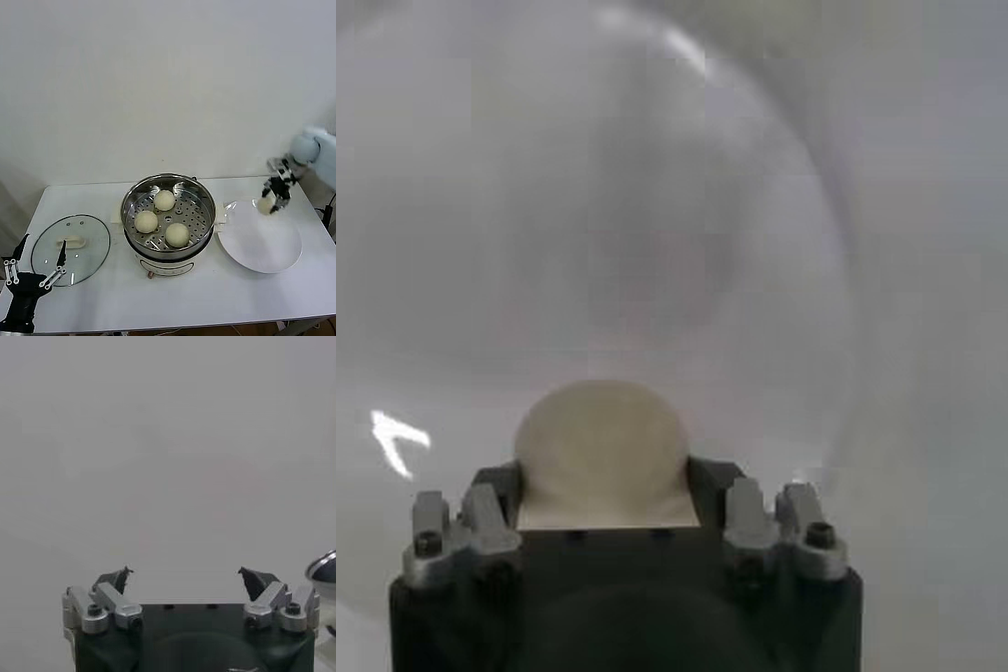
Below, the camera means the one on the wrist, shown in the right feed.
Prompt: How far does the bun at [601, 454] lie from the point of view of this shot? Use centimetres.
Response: That's 21.5 centimetres.

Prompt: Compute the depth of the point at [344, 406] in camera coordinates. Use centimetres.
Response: Approximately 27.9 centimetres.

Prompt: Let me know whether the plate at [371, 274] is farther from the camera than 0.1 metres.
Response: yes

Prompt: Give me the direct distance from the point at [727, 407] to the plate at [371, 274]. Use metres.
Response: Just about 0.193 metres.

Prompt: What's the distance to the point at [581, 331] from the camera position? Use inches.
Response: It's about 12.0 inches away.

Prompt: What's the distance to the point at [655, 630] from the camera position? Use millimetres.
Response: Roughly 128 millimetres.

